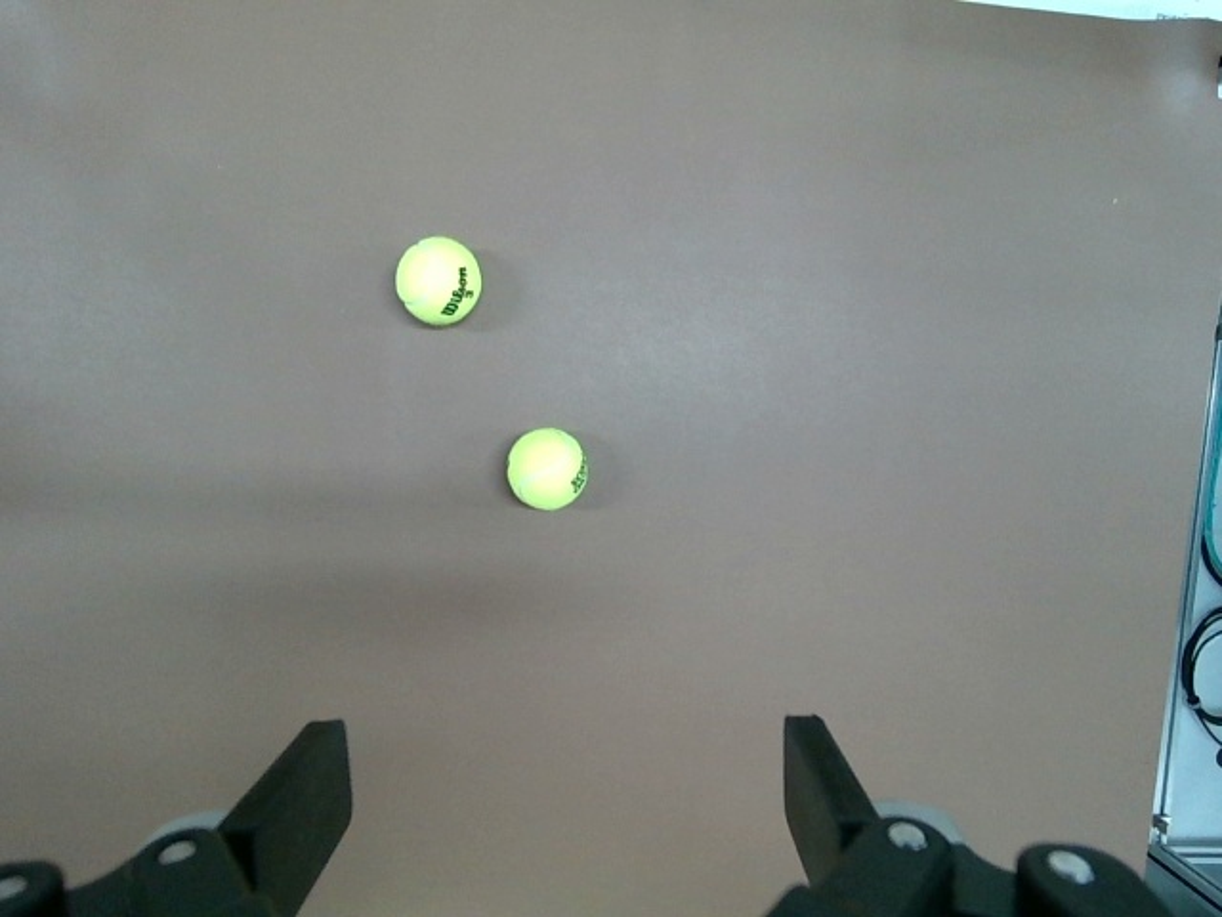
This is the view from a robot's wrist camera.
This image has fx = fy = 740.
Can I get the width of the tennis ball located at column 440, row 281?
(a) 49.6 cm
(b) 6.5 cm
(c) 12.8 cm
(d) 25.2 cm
(b)
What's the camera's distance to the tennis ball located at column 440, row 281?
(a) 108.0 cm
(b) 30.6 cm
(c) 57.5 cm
(c)
